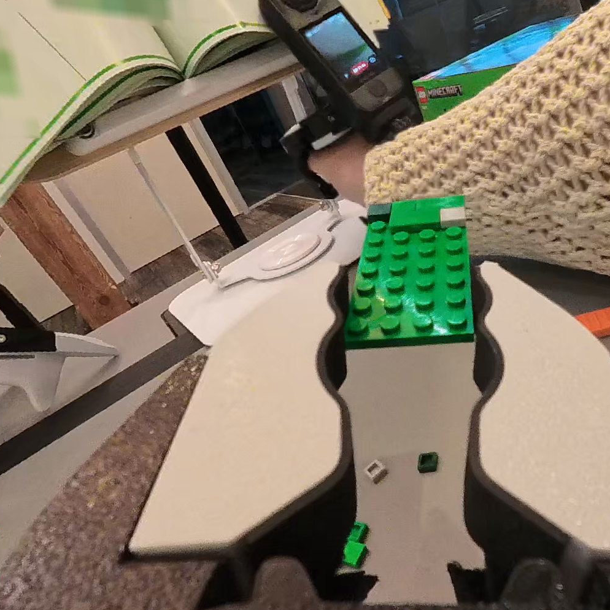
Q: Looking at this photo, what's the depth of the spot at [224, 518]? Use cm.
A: 6.9 cm
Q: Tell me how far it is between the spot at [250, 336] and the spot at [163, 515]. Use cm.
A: 4.0 cm
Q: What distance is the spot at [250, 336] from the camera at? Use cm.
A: 10.3 cm
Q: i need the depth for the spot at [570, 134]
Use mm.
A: 192 mm
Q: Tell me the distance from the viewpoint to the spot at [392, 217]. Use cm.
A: 15.5 cm
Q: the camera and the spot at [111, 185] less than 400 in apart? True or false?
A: True
